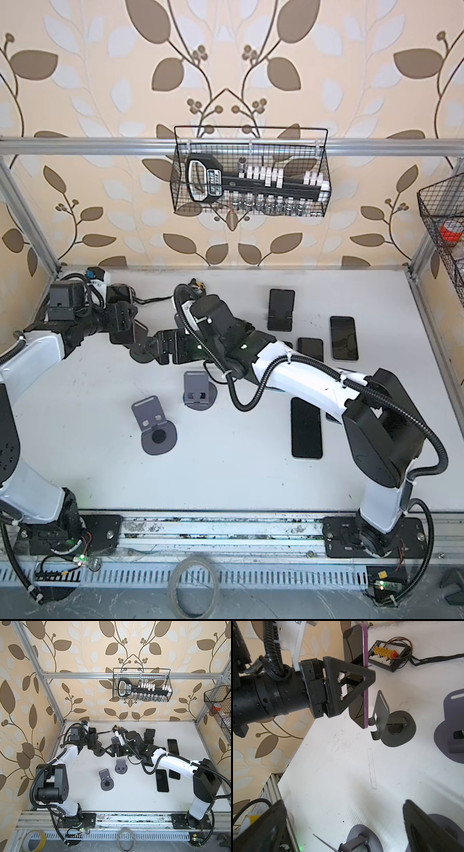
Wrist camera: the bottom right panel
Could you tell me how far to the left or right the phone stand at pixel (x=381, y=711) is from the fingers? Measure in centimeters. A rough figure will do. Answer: Best guess: 7 cm right.
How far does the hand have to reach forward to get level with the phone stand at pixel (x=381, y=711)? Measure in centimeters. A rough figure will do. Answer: I'd say 17 cm.
